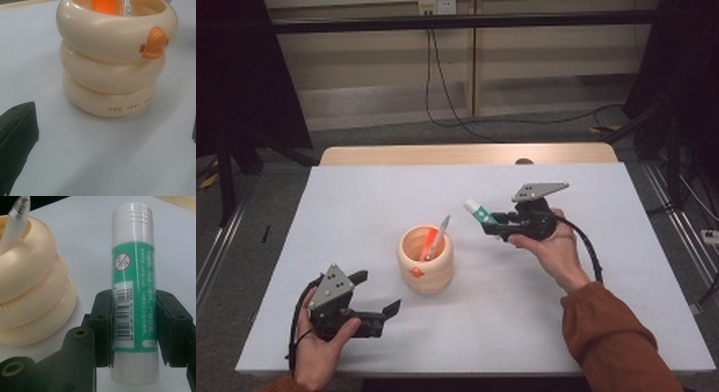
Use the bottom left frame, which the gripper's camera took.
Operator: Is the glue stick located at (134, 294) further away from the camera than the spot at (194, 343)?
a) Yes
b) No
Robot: a
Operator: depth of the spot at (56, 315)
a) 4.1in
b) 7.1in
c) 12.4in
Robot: b
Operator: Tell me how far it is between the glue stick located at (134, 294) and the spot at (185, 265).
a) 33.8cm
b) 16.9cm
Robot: b
